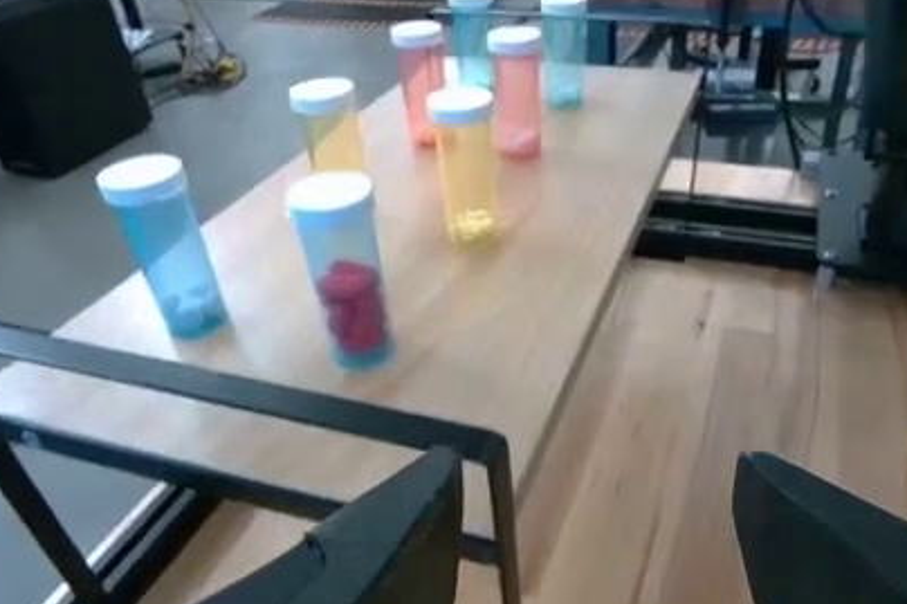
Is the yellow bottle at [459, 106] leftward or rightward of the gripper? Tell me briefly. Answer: Left!
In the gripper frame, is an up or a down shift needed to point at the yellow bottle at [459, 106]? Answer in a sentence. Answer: In gripper coordinates, the vertical direction toward the yellow bottle at [459, 106] is up.
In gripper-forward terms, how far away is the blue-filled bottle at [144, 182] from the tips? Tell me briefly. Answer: 13.9 cm along the approach axis.
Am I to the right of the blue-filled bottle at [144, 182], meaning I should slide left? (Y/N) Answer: Y
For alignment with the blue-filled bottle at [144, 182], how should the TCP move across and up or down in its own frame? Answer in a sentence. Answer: It's 13.9 cm to the left and 2.9 cm up.
